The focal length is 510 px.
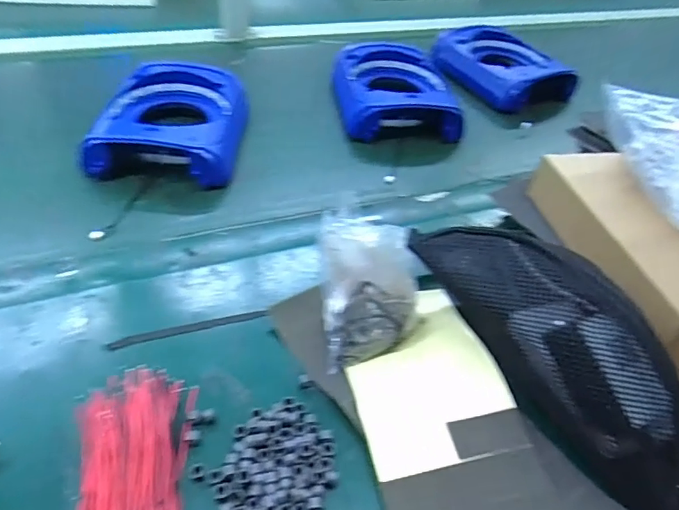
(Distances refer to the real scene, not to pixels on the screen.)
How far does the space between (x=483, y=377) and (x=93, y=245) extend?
15.83 inches

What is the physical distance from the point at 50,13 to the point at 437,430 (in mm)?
983

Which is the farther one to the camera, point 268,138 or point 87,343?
point 268,138

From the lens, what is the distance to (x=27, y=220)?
555mm

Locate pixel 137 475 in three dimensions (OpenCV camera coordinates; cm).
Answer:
(-13.5, 14.8, 34.0)

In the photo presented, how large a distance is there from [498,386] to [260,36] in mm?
748

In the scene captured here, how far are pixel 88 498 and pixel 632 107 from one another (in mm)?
579

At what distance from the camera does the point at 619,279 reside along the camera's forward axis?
441mm

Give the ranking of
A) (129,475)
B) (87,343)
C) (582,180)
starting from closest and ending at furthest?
(129,475) → (87,343) → (582,180)

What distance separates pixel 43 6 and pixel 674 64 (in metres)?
1.349

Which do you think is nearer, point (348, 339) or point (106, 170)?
point (348, 339)

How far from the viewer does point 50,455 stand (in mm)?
360

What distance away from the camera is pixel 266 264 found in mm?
514

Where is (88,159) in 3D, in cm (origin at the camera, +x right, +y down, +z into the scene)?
(-29.0, -11.0, 58.4)

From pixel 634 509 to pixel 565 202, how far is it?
0.272 m

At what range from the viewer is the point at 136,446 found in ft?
1.162

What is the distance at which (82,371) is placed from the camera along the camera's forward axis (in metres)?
0.413

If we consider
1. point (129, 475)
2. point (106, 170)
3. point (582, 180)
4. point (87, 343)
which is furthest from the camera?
point (106, 170)

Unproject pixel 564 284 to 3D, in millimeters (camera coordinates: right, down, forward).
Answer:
(184, 24, 413)

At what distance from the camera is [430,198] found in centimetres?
61.8

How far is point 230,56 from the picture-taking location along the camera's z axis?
0.863 metres

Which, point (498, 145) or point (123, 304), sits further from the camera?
point (498, 145)

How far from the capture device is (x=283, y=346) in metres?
0.447
